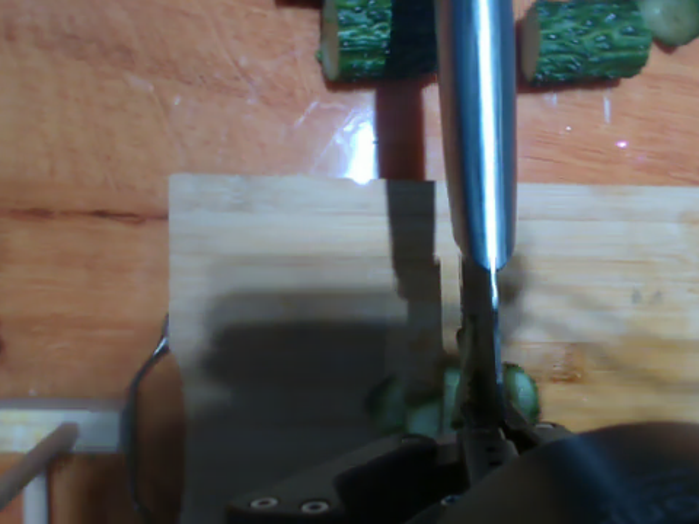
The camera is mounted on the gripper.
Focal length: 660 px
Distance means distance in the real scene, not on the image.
Euclidean distance the spot at pixel (411, 243) to the spot at pixel (341, 124)	66 mm
the spot at pixel (254, 217) depth estimate	294 mm
viewer distance to the spot at pixel (341, 124)	310 mm
